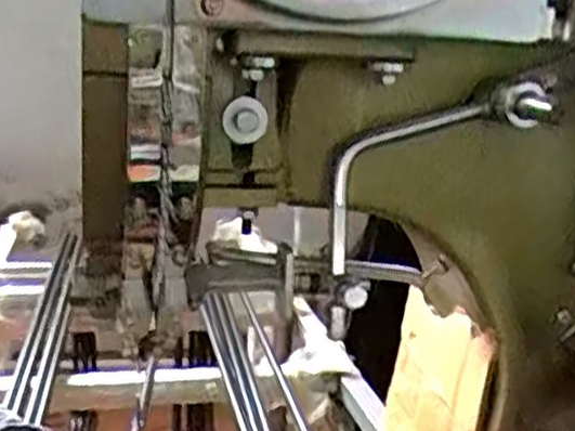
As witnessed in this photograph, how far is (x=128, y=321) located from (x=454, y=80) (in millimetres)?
265

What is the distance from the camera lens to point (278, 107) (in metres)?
0.52

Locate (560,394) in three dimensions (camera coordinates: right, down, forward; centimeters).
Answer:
(21.0, 13.8, 63.0)

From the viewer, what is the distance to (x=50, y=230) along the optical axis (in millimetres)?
2603

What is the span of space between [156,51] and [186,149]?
0.177ft

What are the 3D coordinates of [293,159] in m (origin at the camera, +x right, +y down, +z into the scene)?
(0.004, -0.038, 0.552)

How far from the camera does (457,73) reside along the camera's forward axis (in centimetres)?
54.0

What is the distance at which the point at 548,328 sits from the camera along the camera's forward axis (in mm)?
616

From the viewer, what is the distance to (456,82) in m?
0.55

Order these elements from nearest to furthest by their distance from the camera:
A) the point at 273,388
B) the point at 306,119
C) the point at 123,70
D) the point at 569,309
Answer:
the point at 123,70 < the point at 306,119 < the point at 569,309 < the point at 273,388

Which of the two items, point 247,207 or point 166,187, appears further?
point 247,207

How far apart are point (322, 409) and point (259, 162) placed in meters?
0.47

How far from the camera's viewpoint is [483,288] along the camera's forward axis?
58.9 cm

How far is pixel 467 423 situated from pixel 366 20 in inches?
13.09

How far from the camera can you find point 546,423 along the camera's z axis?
2.076 ft

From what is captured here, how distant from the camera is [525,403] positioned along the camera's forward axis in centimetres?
62.7

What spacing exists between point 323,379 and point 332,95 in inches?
18.59

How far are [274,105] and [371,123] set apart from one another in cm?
7.1

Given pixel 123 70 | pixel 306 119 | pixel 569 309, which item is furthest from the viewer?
pixel 569 309

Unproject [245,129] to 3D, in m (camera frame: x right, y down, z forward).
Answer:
(-0.027, -0.056, 0.523)

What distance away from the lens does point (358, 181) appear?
1.780 feet

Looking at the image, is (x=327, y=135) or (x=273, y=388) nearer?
(x=327, y=135)

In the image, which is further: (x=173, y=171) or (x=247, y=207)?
(x=247, y=207)
